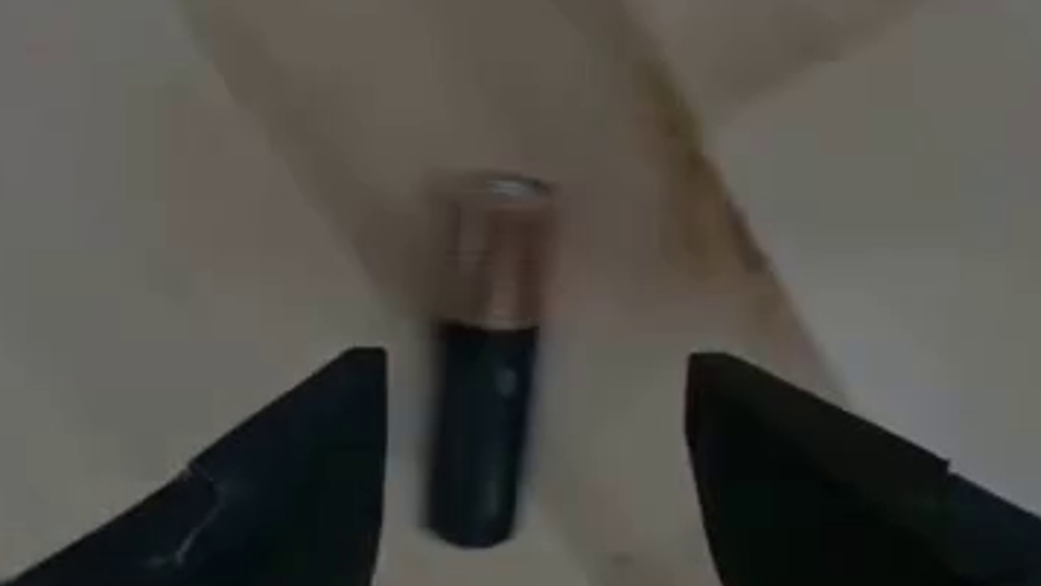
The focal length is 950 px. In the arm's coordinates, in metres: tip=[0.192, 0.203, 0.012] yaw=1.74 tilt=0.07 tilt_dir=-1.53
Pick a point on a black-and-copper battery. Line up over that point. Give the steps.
Black-and-copper battery: at (500, 231)
Going straight down, the gripper lands at: (541, 313)
Gap right in the image: about -0.005 m
Gap up in the image: about 0.011 m
Image right, in the arm's axes = (cos(yaw), sin(yaw)) = (cos(1.74), sin(1.74)) = (-0.168, 0.986)
Image up, in the arm's axes = (-sin(yaw), cos(yaw)) = (-0.986, -0.168)
Move = gap right * image right + gap up * image up = -0.005 * (-0.168, 0.986) + 0.011 * (-0.986, -0.168) = (-0.010, -0.007) m
Goal = tip + move = (0.192, 0.203) + (-0.010, -0.007) = (0.182, 0.196) m
Length of the move = sqrt((-0.010)^2 + (-0.007)^2) = 0.012 m
Already lined up (within 0.02 m)? 0.012 < 0.02, so yes
